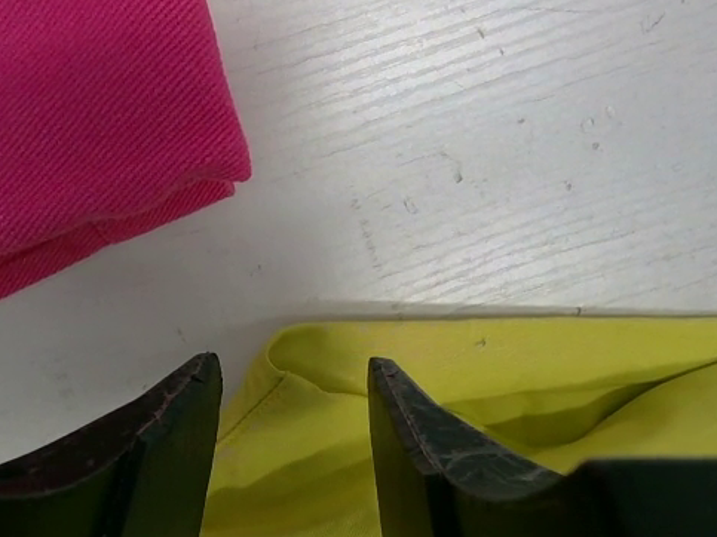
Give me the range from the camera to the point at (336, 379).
Approximately 17.7 cm
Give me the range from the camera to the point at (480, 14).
Approximately 17.1 cm
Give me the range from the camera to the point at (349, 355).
Approximately 18.1 cm
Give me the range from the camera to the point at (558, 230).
Approximately 19.2 cm
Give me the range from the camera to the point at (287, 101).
Approximately 16.9 cm
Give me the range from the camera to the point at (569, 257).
Approximately 19.5 cm
